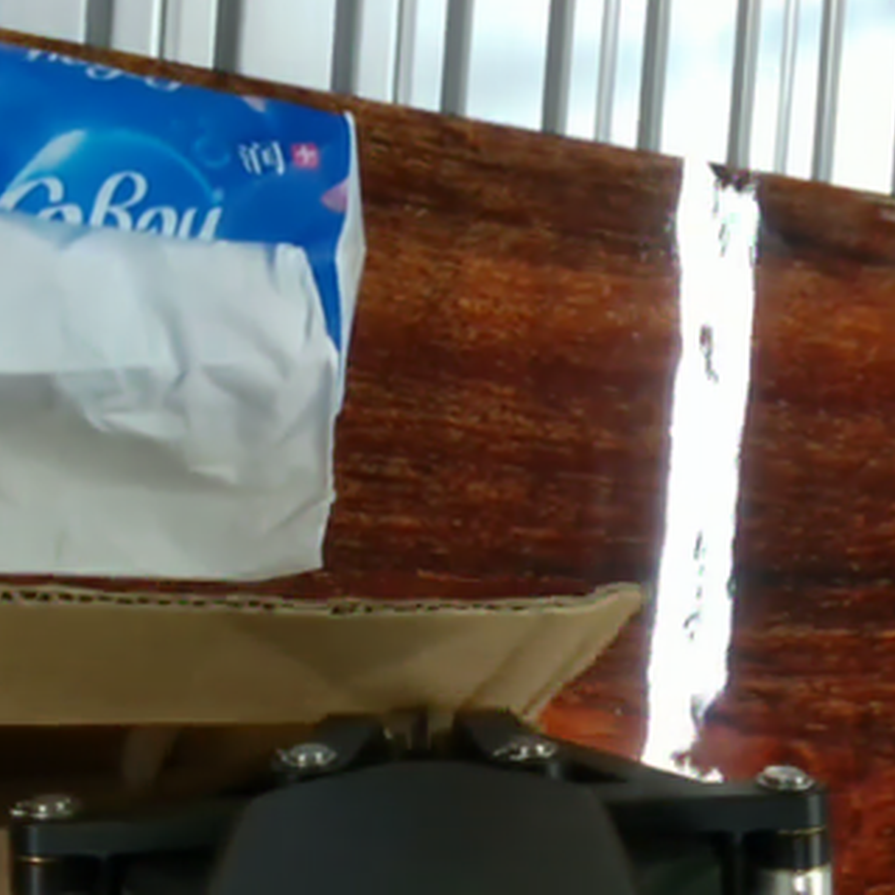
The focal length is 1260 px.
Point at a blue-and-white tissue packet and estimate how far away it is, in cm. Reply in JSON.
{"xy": [90, 250], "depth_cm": 34.4}
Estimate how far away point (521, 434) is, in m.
0.454
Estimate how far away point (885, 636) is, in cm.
52.0
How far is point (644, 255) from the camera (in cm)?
47.2
